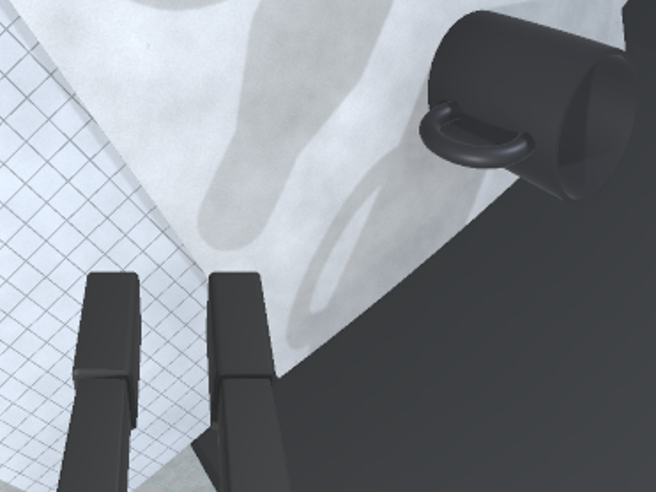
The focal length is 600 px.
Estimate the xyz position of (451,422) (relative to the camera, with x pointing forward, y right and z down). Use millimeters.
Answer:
(566, 125, 168)

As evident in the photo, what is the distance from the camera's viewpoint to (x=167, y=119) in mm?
237

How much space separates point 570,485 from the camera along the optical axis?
0.478 meters

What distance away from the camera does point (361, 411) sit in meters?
0.615

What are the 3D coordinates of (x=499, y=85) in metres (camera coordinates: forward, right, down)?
(0.273, 0.083, -0.074)

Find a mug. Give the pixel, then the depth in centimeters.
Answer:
(529, 103), 26.0 centimeters

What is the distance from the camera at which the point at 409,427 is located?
22.88 inches

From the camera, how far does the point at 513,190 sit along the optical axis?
0.697m

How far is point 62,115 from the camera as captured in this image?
21.3 centimetres

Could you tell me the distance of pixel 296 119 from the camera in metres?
0.274

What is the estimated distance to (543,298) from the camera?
0.600 meters
